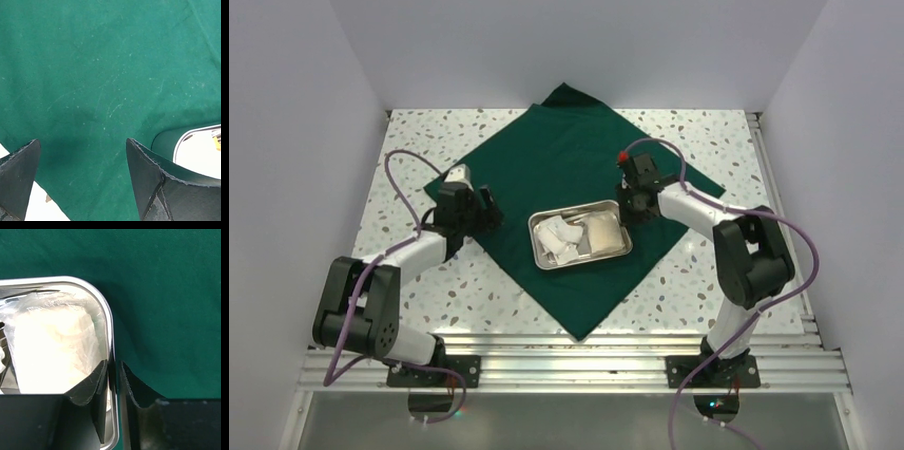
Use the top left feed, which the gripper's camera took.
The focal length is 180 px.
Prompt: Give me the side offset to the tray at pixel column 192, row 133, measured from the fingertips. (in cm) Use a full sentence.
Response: The left/right gap between the gripper fingers and the tray at pixel column 192, row 133 measures 12.3 cm to the right.

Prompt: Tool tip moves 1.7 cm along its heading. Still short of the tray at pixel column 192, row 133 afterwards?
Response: yes

